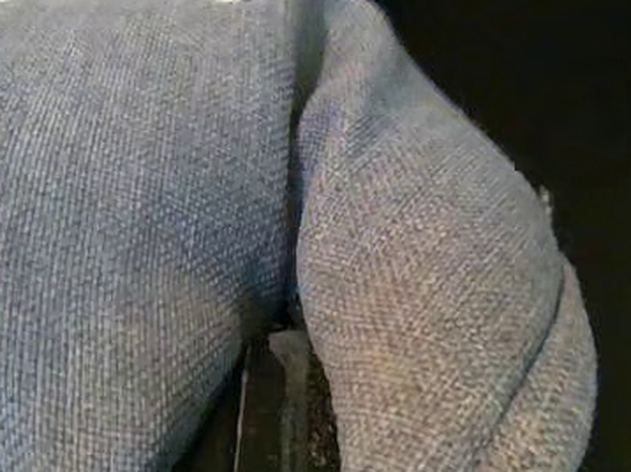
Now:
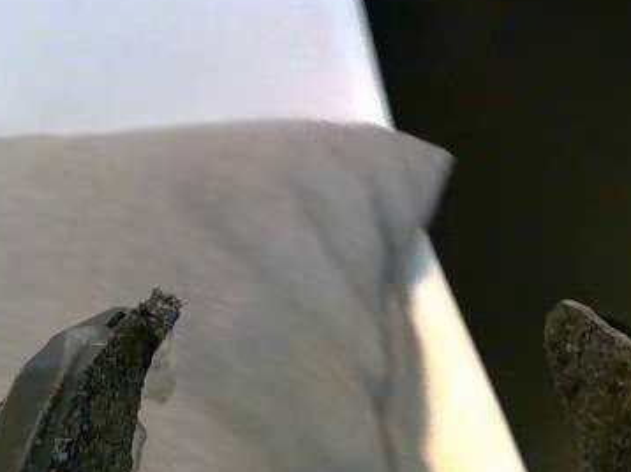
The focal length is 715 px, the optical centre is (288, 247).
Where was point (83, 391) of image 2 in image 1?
on the gripper
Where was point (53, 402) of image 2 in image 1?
on the gripper
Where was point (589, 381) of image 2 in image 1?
on the gripper
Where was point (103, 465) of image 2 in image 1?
on the gripper
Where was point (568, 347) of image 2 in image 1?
on the gripper
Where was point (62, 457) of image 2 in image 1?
on the gripper
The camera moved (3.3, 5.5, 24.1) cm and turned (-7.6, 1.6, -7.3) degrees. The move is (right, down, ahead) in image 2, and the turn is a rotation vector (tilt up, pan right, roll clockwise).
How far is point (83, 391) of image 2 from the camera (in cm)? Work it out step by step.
Match in image 1: it moves with the camera, so can't triangulate
Estimated depth ≈ 8.3 cm
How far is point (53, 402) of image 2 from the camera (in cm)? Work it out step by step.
Match in image 1: it moves with the camera, so can't triangulate
Estimated depth ≈ 8.0 cm
